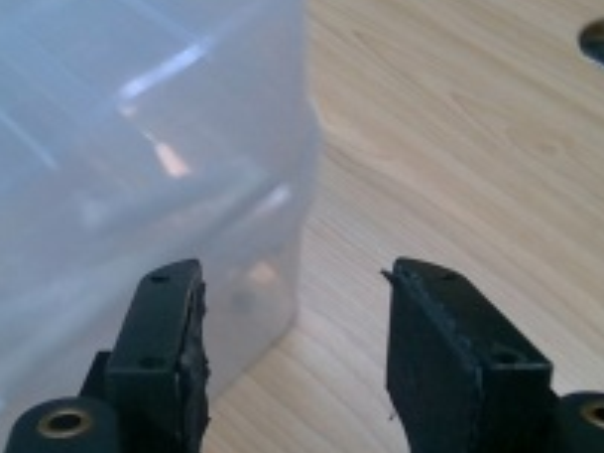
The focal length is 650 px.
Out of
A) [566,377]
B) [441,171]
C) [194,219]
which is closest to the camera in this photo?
[194,219]

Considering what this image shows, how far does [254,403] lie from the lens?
0.921ft

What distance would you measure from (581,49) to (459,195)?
14.1 centimetres

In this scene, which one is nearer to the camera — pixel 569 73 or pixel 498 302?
pixel 498 302

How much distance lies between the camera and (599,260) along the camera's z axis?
1.064 ft

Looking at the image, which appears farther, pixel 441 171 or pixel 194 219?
pixel 441 171

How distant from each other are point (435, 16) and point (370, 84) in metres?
0.07

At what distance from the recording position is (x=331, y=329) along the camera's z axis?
302 mm

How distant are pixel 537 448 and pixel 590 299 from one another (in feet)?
0.86

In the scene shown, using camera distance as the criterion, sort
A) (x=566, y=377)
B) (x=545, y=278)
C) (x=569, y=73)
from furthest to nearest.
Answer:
1. (x=569, y=73)
2. (x=545, y=278)
3. (x=566, y=377)

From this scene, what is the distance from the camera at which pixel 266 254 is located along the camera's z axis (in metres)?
0.23

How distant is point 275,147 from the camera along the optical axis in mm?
205

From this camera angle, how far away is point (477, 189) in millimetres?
348

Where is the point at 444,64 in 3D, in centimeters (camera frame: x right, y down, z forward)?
(8.4, -9.5, 39.9)

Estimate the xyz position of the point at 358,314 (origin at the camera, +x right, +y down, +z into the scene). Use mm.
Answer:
(26, 42, 307)

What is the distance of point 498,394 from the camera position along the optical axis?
7.2 cm

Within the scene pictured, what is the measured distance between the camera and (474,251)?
0.33 m

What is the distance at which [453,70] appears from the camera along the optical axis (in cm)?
39.7

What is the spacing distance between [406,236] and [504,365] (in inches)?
10.27

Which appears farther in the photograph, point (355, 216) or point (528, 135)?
point (528, 135)

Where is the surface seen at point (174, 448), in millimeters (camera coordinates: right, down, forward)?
(-15, 26, 72)

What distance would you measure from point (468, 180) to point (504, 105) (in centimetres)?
5.9

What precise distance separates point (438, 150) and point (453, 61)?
0.232 feet
